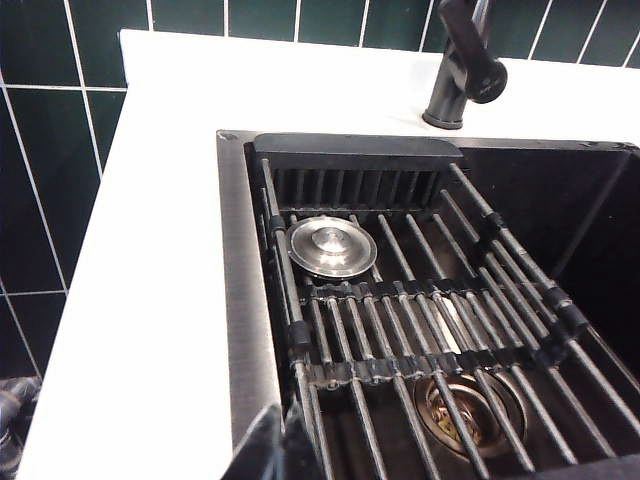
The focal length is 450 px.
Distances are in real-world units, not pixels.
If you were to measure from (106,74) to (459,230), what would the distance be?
0.413 m

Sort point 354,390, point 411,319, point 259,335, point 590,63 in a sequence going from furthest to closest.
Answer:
point 590,63
point 411,319
point 354,390
point 259,335

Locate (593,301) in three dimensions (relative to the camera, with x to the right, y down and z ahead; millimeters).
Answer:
(338, 77, 584)

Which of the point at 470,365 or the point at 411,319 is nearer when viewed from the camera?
the point at 470,365

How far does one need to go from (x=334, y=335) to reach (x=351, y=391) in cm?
5.5

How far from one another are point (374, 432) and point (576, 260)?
436 mm

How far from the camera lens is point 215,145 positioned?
421 mm

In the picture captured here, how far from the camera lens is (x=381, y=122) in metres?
0.518

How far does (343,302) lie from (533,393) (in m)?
0.159

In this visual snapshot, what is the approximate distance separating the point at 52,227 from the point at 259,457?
2.045ft

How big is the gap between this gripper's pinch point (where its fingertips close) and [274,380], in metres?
0.138

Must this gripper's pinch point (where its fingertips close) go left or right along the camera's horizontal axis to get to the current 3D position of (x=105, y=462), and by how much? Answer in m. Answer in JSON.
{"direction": "left", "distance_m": 0.083}

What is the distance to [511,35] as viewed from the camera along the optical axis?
0.570 m

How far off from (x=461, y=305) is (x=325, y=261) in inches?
4.86

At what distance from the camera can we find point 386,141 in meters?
0.465

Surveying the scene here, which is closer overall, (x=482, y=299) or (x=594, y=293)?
(x=482, y=299)

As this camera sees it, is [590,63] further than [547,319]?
Yes

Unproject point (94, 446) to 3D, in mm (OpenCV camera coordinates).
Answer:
(-99, 87, 193)

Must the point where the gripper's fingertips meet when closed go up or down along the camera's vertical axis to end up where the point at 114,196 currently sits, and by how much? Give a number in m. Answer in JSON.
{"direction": "up", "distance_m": 0.071}

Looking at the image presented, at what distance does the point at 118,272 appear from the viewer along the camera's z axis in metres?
0.277

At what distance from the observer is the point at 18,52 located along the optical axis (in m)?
0.466

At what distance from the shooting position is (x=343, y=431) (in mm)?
310

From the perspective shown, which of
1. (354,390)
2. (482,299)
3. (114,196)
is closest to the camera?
(354,390)

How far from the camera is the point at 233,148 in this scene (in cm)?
41.5

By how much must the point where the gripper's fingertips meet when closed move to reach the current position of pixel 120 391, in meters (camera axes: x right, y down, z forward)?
(-0.089, 0.033, 0.120)

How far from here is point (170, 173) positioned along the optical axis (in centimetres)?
37.2

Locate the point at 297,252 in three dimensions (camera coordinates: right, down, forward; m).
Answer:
(-0.028, 0.010, 0.402)
